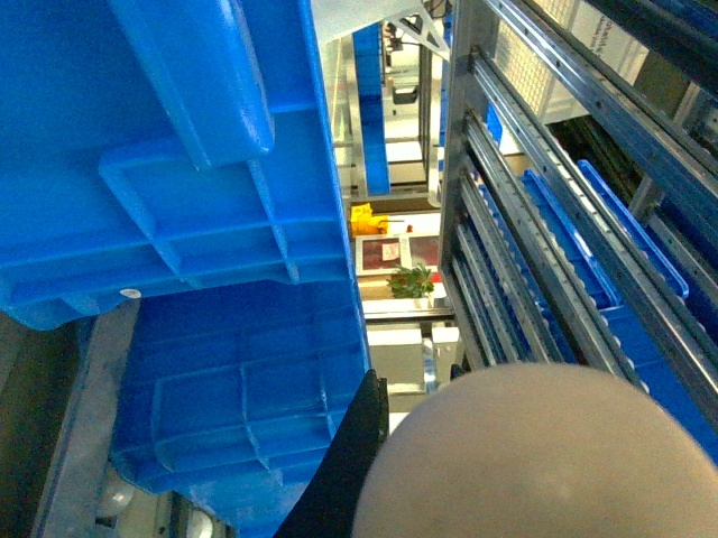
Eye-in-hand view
distance camera the point at 153,331
Round it. Reply in plain English.
Depth: 31 cm.
Along the optical axis, what's the offset from the rounded cream tray at pixel 539,460 to the point at 528,349? Round it. Reply in plain English.
The point at 528,349 is farther by 90 cm.
Can you measure the rounded cream tray at pixel 539,460 to the point at 135,471? Round it. Reply in plain English.
Close to 29 cm.
in the picture how much farther away the point at 462,165 is than the point at 135,471
Round it. Reply in plain English.
Close to 86 cm.
From where this photo was taken, how far away is the point at 323,381? Round it. Reply in plain English.
I'd say 28 cm.
What depth would a depth sensor at the camera report for the point at 641,129? Round it. Reply in plain English.
Around 47 cm.
What's the camera depth reading for the point at 669,133? Round it. Reply in plain English.
Approximately 46 cm.
If you measured straight from the point at 641,129 to the point at 669,133 with a ruler, what would you get? Round it. Reply in plain English.
3 cm or so.
